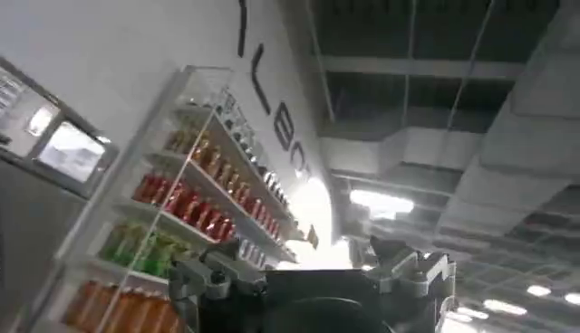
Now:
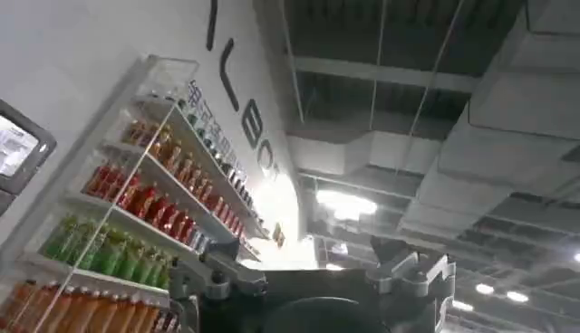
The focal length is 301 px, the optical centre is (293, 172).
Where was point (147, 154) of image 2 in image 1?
[189, 160]
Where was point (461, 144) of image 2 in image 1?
[505, 135]
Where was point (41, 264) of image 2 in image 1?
[100, 266]
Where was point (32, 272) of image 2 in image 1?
[93, 274]
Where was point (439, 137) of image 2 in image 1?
[479, 129]
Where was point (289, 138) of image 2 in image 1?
[321, 139]
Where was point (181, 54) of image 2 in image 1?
[215, 63]
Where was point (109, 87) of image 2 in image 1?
[152, 98]
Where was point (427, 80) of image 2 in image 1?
[464, 71]
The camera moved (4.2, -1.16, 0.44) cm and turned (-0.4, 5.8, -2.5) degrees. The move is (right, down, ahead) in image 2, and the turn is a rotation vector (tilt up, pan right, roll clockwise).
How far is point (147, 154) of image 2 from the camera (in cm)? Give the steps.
Match in image 1: (189, 160)
Lens distortion: small
With the camera's turn undone = (189, 160) rotated by (0.4, -5.8, 2.5) degrees = (154, 152)
Shift in x = 154 − 147 = 7 px, too small to triangulate
Depth by eye ≈ 157.1 cm
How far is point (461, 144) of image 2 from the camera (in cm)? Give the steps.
Match in image 1: (505, 135)
Lens distortion: small
With the camera's turn undone = (505, 135) rotated by (0.4, -5.8, 2.5) degrees = (464, 143)
Shift in x = 464 − 461 = 3 px, too small to triangulate
Depth by eye ≈ 363.2 cm
